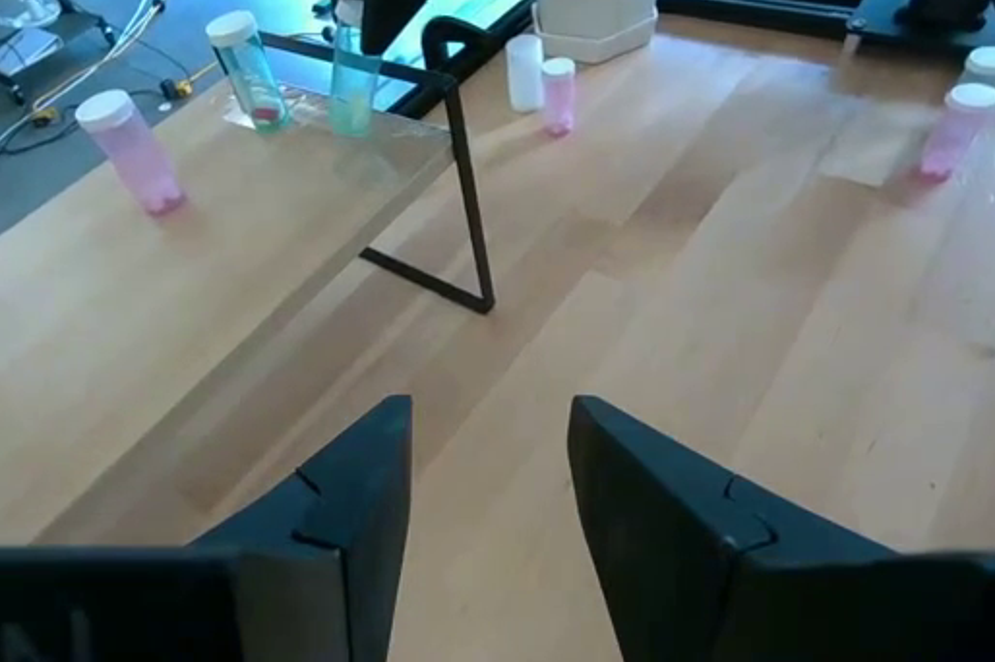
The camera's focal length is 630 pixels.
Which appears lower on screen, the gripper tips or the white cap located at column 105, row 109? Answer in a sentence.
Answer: The gripper tips are lower in the shot.
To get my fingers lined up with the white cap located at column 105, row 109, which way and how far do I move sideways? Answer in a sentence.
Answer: To line the gripper up with the white cap located at column 105, row 109, it needs to move 170 mm to the left.
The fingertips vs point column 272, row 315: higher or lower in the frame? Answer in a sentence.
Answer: In the frame, the fingertips appear lower than point column 272, row 315.
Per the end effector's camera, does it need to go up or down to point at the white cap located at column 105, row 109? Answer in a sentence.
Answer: In the camera picture, the vertical way to aim at the white cap located at column 105, row 109 is up.
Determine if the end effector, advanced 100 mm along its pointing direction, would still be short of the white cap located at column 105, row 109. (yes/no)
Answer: Yes
